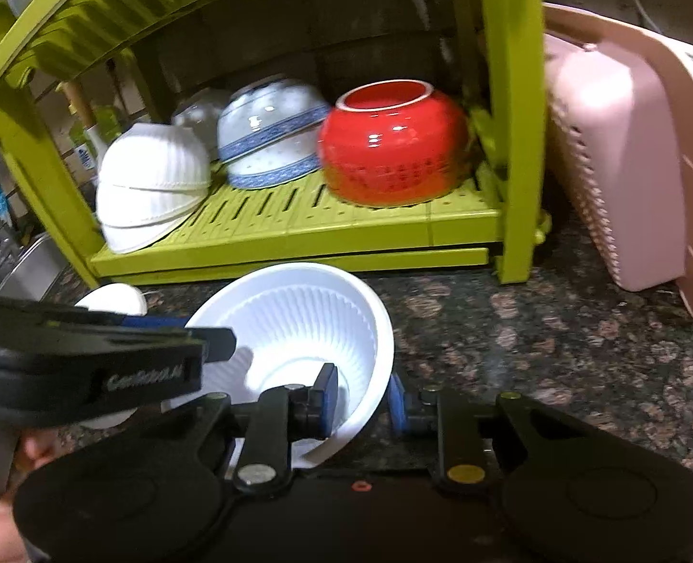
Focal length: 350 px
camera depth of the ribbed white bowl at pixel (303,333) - 19 cm
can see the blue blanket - no
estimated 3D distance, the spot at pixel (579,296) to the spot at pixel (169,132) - 36 cm
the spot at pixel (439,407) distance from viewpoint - 9 cm
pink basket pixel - (623,160)
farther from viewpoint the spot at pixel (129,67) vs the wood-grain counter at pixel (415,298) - no wood-grain counter in view
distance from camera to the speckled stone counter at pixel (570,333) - 19 cm
